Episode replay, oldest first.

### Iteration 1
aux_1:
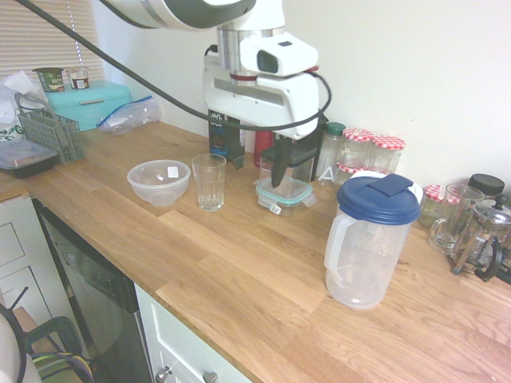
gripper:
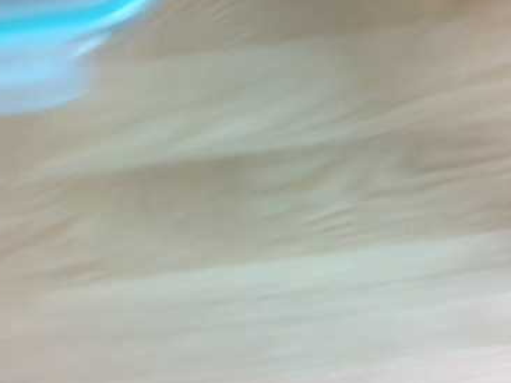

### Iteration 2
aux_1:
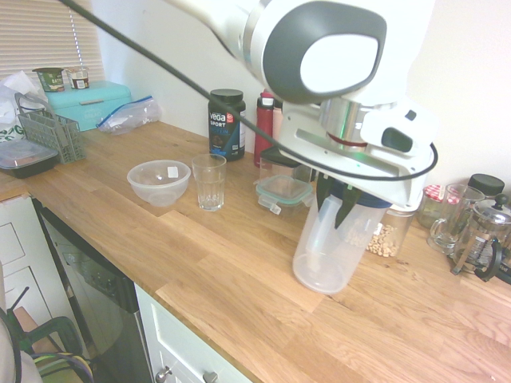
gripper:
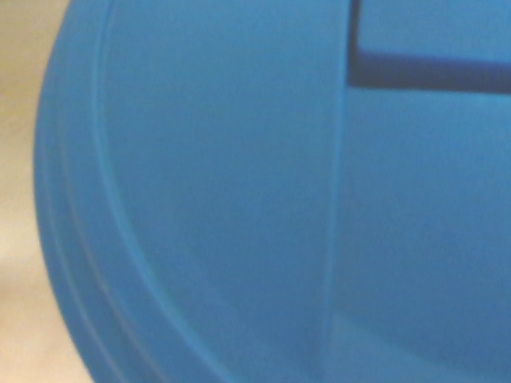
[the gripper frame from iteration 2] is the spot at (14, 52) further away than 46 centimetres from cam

no

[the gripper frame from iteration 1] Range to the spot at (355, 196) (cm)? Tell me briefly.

Estimated at 37.4 centimetres.

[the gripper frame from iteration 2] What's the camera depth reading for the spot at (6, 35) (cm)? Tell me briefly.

Estimated at 35.7 centimetres.

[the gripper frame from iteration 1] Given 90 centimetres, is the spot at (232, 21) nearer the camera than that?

yes

